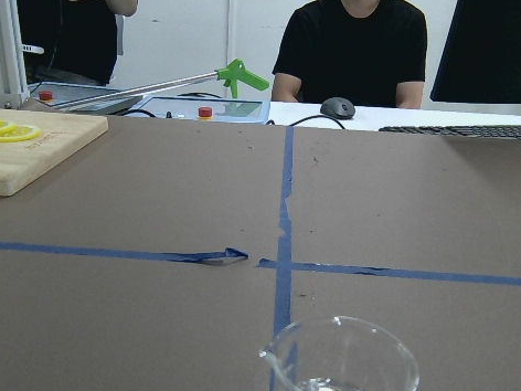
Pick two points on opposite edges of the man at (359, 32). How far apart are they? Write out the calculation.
Actual size ≈ 44.2 cm
Edge pixels: (286, 28), (426, 36)
Size in pixels = √((426 - 286)² + (36 - 28)²) = 140 px
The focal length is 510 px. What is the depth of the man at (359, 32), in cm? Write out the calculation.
Distance = focal length · actual size / size in pixels = 510 · 44.2 / 140 = 161.0 cm
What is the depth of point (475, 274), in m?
0.358
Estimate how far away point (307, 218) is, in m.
0.433
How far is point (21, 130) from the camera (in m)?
0.555
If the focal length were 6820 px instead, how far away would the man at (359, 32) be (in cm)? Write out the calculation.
Distance = focal length · actual size / size in pixels = 6820 · 44.2 / 140 = 2153.2 cm
